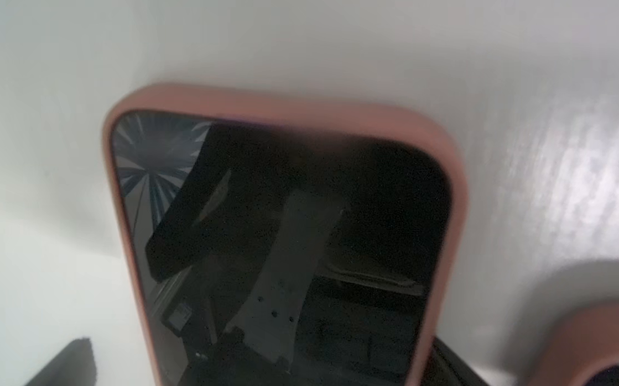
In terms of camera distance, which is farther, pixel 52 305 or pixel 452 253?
pixel 52 305

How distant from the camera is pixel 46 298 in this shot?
0.13 m

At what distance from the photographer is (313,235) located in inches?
3.15

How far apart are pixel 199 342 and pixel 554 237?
0.285 ft

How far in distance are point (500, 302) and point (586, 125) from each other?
4.2 centimetres

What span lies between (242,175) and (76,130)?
0.05 metres

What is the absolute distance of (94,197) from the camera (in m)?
0.10

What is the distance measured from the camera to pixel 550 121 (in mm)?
71

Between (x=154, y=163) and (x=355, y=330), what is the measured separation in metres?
0.06

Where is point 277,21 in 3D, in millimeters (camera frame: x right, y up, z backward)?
(-6, 31, -67)

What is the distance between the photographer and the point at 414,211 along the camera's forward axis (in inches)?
2.92

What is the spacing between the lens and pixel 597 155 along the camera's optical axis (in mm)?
74

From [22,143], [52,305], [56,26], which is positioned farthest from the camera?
[52,305]

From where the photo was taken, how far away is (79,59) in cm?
7.7

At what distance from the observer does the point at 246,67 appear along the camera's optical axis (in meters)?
0.07

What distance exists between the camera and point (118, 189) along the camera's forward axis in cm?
8.4

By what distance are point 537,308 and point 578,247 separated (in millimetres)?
17

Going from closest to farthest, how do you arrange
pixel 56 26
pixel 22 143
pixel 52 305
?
pixel 56 26, pixel 22 143, pixel 52 305

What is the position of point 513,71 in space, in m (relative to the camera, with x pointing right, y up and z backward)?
(0.034, 0.020, -0.067)

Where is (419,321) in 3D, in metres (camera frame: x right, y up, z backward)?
(0.022, -0.025, -0.088)

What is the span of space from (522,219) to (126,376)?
14.8 centimetres

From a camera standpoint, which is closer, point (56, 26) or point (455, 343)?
point (56, 26)

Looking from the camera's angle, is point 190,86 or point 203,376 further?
point 203,376
